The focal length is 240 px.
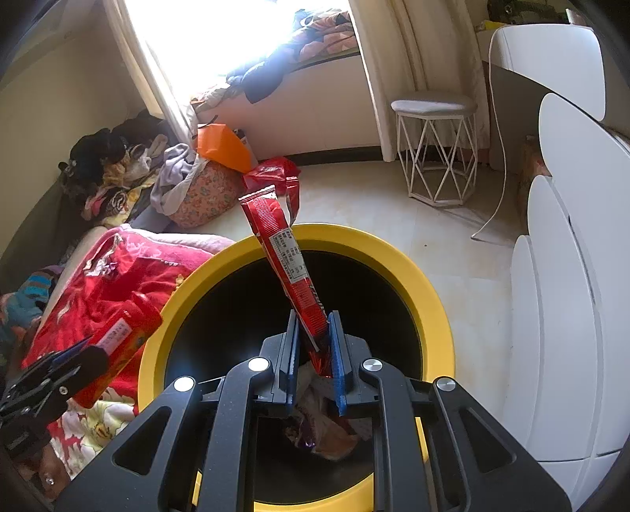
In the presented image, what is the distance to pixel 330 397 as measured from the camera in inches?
11.92

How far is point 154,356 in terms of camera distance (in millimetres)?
187

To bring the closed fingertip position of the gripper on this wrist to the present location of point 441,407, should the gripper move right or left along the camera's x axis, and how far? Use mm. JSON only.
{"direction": "right", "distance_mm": 37}

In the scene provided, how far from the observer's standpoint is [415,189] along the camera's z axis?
3.316 feet

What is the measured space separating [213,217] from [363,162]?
1.019 m

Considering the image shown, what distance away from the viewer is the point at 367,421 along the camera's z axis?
0.258 m

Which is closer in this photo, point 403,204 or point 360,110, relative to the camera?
point 403,204

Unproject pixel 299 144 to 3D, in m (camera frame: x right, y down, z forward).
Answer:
(-0.095, -0.736, 1.450)

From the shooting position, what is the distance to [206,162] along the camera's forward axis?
4.273ft

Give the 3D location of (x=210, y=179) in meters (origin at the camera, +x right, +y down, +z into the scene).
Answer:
(-0.644, -0.489, 1.351)

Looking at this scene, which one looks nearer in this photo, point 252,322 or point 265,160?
point 252,322

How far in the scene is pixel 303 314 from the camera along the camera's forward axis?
4.32 inches

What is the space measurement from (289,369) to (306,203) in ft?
4.042

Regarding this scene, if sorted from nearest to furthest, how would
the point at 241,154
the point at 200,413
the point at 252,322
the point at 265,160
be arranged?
the point at 200,413, the point at 252,322, the point at 241,154, the point at 265,160

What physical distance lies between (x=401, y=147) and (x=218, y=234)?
1.084 metres

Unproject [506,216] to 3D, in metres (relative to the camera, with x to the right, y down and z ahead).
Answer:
(0.792, -0.171, 0.746)

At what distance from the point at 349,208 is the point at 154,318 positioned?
105.9 cm

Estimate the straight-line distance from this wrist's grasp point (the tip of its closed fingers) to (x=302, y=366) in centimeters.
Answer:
24.0

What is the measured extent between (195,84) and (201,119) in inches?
15.34

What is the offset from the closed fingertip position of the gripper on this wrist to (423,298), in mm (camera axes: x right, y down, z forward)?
(75, -8, 25)

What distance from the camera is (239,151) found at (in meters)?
1.411

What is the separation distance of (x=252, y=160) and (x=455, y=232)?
1.320 meters

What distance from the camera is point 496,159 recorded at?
88.6 cm

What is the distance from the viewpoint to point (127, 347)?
0.370 feet

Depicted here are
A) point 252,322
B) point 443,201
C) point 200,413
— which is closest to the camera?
point 200,413

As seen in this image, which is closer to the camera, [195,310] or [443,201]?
[195,310]

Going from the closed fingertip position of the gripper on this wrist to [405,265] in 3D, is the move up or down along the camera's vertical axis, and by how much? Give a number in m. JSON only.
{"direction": "up", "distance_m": 0.031}
